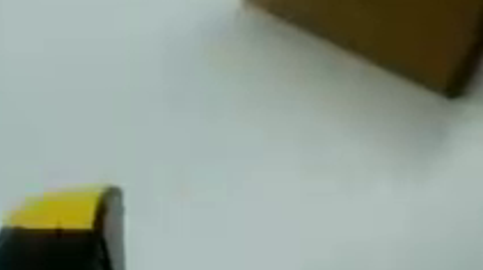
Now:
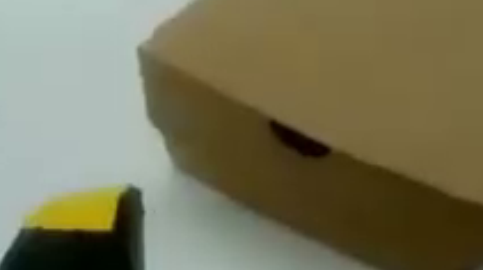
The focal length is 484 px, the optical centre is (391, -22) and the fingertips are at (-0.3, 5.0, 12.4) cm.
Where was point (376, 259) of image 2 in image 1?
[391, 63]
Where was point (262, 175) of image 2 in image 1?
out of view
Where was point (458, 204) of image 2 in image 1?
out of view
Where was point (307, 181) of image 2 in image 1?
out of view
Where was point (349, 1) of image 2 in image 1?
out of view
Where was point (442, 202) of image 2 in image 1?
out of view
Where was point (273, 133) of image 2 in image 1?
out of view
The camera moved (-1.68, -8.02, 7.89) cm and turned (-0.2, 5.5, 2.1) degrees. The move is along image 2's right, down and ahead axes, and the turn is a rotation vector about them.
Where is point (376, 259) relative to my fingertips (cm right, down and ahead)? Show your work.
In image 1: (391, 63)
Lens distortion: too large to triangulate
Depth ≈ 19.3 cm
Right of the camera ≈ -0.7 cm
Down from the camera ≈ 12.8 cm
From the fingertips = (right, down, depth) - fingertips = (-0.7, 12.8, 19.3) - (-0.3, 5.0, 12.4) = (-0.4, 7.8, 6.9) cm
Would the fingertips close on that exact spot? no
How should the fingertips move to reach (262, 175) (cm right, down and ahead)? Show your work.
In image 1: out of view, so can't triangulate
Depth ≈ 18.1 cm
Right of the camera ≈ -5.3 cm
Down from the camera ≈ 8.0 cm
From the fingertips = (right, down, depth) - fingertips = (-5.3, 8.0, 18.1) - (-0.3, 5.0, 12.4) = (-5.0, 3.0, 5.7) cm
Would the fingertips close on that exact spot? no
